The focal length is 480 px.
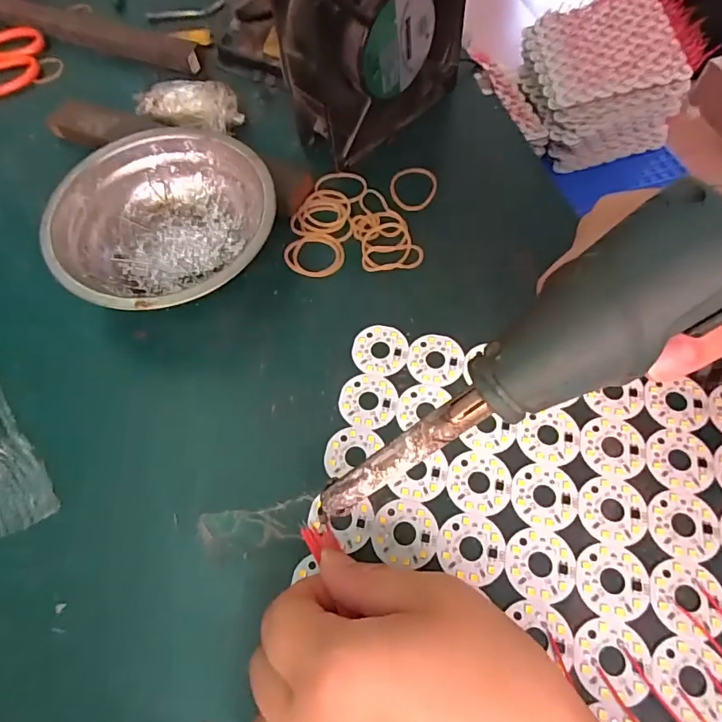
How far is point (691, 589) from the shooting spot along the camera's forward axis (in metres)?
0.210

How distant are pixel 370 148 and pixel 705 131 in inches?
57.90

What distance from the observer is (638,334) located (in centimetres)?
14.3

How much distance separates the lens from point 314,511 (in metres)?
0.233

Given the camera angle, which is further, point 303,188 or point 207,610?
point 303,188

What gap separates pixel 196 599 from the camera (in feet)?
0.719

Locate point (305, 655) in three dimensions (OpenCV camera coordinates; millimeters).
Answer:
(-18, 96, 158)

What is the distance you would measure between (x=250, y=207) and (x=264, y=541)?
200 millimetres

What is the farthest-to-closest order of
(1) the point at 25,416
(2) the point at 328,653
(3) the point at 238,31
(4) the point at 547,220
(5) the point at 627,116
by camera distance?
(5) the point at 627,116
(3) the point at 238,31
(4) the point at 547,220
(1) the point at 25,416
(2) the point at 328,653

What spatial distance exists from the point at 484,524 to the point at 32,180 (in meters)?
0.377

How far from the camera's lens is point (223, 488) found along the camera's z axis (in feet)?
0.791

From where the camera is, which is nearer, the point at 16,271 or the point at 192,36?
the point at 16,271

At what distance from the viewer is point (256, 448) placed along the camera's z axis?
25.1cm

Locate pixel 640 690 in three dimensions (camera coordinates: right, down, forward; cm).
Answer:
(11.2, 13.3, 19.5)

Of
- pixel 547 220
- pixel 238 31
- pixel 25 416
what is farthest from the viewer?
pixel 238 31

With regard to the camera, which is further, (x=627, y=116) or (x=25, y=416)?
(x=627, y=116)

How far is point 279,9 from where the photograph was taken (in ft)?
0.858

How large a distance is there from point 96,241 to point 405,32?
22.5cm

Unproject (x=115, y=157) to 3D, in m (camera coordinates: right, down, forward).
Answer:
(-0.151, -0.125, 0.298)

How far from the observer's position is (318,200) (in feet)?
1.055

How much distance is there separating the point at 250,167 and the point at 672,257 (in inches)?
9.33

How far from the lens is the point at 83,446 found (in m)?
0.252

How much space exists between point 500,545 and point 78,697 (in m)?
0.193
